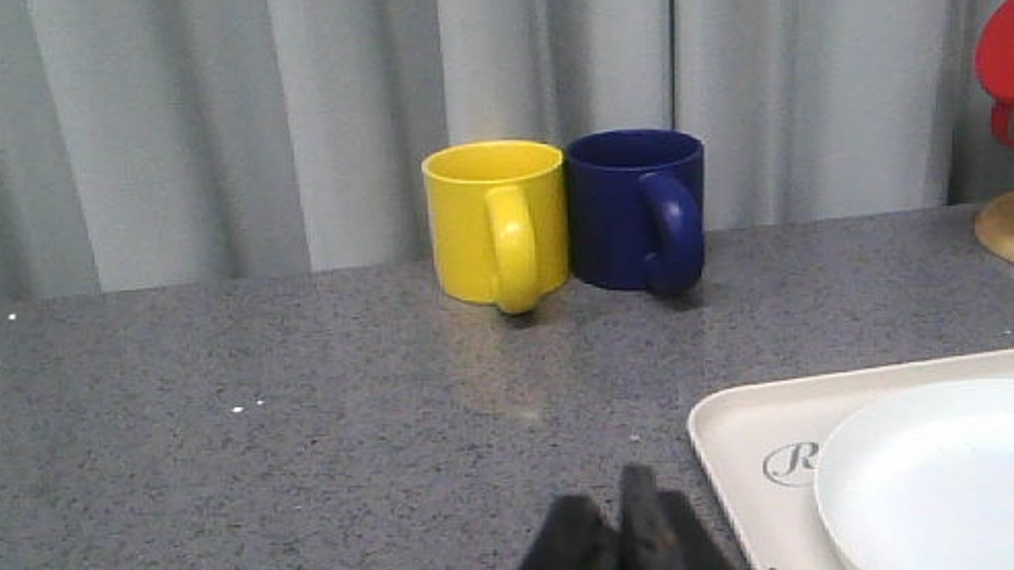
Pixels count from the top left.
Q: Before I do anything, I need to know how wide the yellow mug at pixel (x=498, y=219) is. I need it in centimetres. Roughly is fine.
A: ~8 centimeters
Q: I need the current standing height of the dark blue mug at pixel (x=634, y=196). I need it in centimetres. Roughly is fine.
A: ~8 centimeters
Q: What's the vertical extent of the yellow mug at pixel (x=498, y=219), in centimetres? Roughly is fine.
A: ~8 centimeters
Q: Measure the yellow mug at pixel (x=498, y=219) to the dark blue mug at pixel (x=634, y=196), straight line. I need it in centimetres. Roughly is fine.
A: ~8 centimeters
